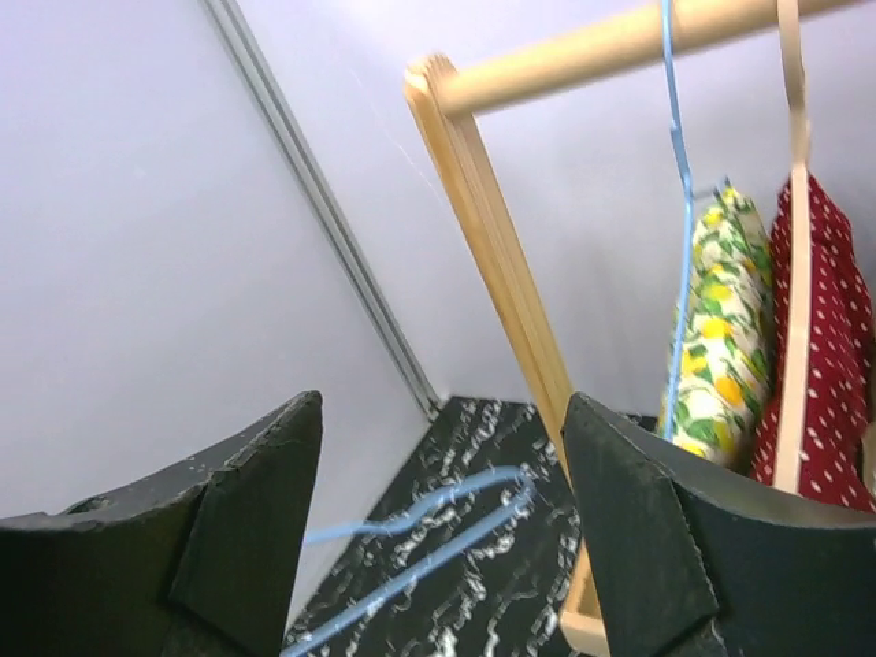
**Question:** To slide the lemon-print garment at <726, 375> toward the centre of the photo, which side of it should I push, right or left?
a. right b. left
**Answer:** a

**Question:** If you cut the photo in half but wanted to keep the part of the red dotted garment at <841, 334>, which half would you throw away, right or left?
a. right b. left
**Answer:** b

